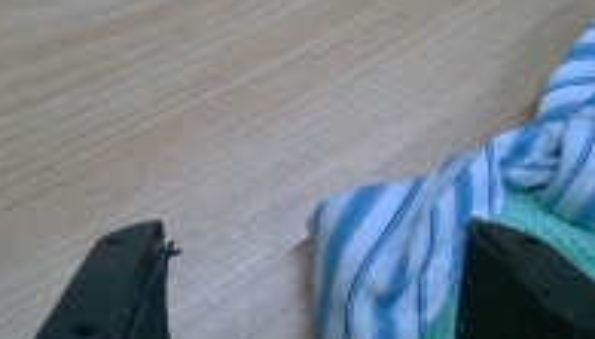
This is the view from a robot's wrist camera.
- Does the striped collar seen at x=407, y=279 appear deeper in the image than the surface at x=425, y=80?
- No
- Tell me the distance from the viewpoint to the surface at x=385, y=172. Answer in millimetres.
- ~167 millimetres
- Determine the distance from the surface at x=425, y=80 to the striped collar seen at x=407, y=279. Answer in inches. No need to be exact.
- ~3 inches
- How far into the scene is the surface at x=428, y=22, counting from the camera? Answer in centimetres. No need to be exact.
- ~19 centimetres
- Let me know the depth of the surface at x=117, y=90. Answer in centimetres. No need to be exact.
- ~16 centimetres
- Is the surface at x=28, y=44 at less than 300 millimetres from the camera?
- Yes
